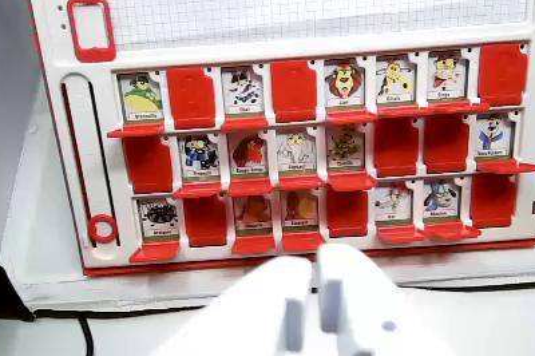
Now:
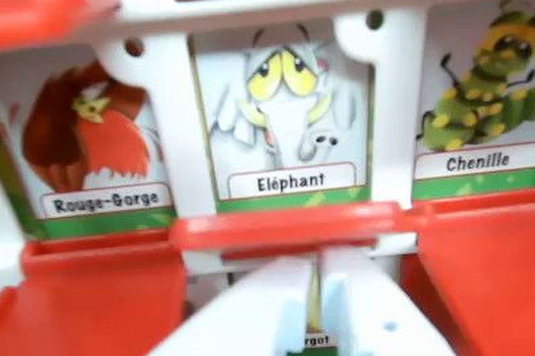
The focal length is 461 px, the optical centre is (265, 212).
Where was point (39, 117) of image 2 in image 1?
[239, 147]
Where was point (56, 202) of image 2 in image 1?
[237, 169]
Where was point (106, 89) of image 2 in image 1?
[255, 141]
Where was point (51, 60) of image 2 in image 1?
[245, 134]
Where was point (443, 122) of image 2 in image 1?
[334, 152]
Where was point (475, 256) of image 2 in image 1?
[339, 180]
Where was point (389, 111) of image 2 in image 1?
[319, 147]
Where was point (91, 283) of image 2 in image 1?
[248, 185]
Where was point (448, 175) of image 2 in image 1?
[337, 167]
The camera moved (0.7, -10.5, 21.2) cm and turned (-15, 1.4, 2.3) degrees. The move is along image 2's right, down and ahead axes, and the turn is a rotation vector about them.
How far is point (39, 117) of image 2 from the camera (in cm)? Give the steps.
Same point in image 1: (239, 147)
Lens distortion: small
Corrected for the turn = (239, 147) rotated by (15, -1.4, -2.3) degrees = (220, 17)
Parallax in x = 220 − 39 = 181 px
Pixels from centre = 220 − 265 = -45 px
Depth = (focal length × move right − pixels from centre × move ahead) / parallax = (461 × 0.7 − (-45) × 21.2) / 181 = (322.7 − (-954)) / 181 = 1276.7 / 181 = 7.1 cm
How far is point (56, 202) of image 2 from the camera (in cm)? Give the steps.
Same point in image 1: (237, 169)
Lens distortion: small
Corrected for the turn = (237, 169) rotated by (15, -1.4, -2.3) degrees = (219, 43)
Parallax in x = 219 − 56 = 163 px
Pixels from centre = 219 − 265 = -46 px
Depth = (focal length × move right − pixels from centre × move ahead) / parallax = (461 × 0.7 − (-46) × 21.2) / 163 = (322.7 − (-975.2)) / 163 = 1297.9 / 163 = 8.0 cm
